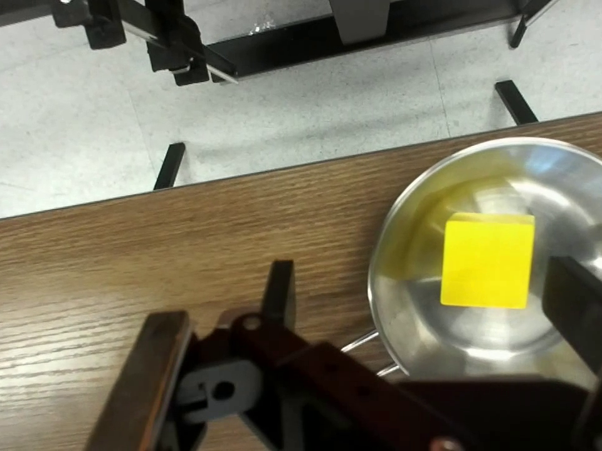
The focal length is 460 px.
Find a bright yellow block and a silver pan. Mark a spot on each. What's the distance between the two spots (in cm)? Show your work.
Bright yellow block: pixel (488, 238), depth ≈ 20.9 cm
Silver pan: pixel (513, 176), depth ≈ 22.9 cm
Offset across the image ≈ 3.6 cm
Depth offset = 22.9 - 20.9 = 2.0 cm
Total distance = √(offset across the image² + depth offset²) = √(3.6² + 2.0²) = 4.1 cm
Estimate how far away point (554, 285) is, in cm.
15.4
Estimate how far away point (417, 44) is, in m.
0.89
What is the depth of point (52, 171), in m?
0.97
